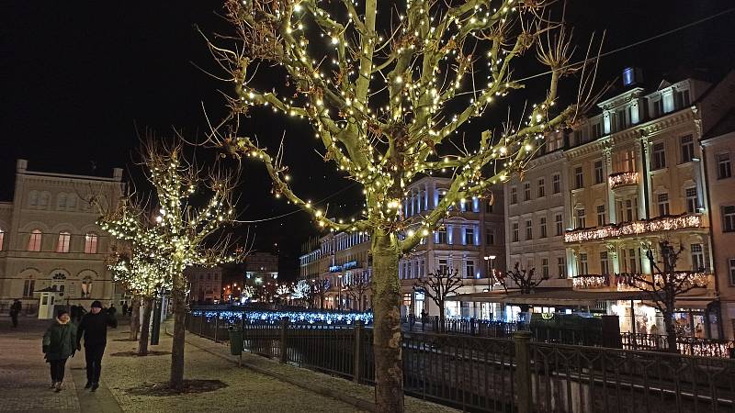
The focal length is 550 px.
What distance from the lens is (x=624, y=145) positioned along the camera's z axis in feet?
118

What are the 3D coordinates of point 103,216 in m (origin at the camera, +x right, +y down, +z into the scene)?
(-8.78, 0.32, 18.27)

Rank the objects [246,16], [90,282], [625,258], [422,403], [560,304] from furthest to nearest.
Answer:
[90,282] → [625,258] → [560,304] → [422,403] → [246,16]

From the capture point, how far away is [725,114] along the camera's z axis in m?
30.5

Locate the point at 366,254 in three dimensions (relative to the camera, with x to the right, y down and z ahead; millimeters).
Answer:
(-196, 6850, 78000)

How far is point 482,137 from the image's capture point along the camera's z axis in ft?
26.4

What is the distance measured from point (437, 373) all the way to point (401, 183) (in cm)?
598

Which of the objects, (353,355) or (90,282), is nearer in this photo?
(353,355)

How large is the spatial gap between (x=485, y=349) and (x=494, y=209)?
53.1 metres

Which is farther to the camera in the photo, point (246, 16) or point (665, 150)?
point (665, 150)

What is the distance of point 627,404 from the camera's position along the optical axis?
48.2 ft

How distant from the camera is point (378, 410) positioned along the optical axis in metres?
6.62

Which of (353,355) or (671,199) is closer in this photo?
(353,355)

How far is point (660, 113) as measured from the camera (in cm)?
3331

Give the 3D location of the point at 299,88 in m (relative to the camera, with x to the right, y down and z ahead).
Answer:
(-0.88, -1.53, 7.12)

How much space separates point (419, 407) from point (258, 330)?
13.9m

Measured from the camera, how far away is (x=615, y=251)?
35531mm

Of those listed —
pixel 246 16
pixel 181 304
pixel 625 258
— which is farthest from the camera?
pixel 625 258

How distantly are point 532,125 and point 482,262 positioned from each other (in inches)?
2062

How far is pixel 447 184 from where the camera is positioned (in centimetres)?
5984

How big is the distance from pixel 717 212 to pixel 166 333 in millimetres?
31568

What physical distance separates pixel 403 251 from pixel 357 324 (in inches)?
251

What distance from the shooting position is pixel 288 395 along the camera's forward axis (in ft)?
37.8
